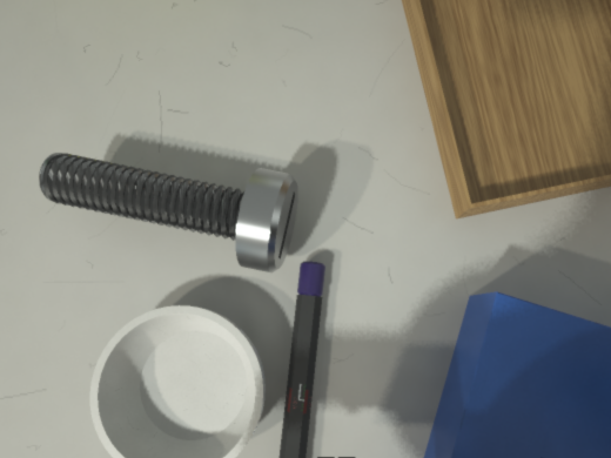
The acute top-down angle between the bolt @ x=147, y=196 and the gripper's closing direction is 12 degrees.
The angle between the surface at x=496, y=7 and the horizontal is 0 degrees.
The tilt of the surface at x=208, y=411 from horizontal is 0 degrees.
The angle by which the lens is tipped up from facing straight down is 13 degrees.
